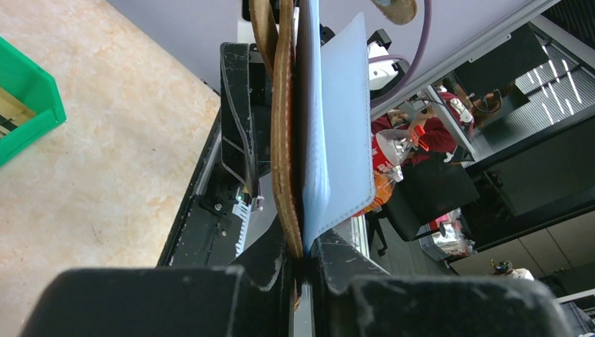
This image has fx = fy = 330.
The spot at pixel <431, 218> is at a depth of 2829 millimetres.
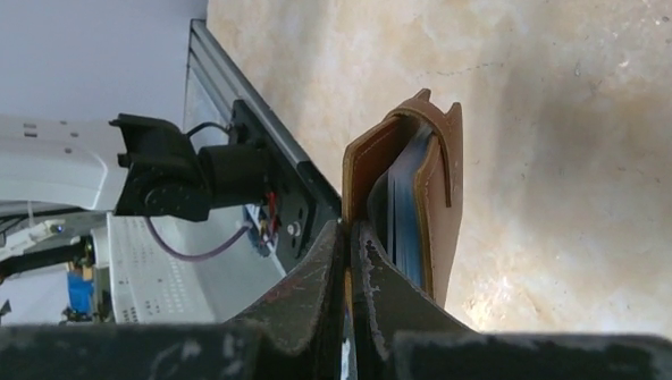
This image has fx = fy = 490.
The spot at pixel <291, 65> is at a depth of 449 millimetres.
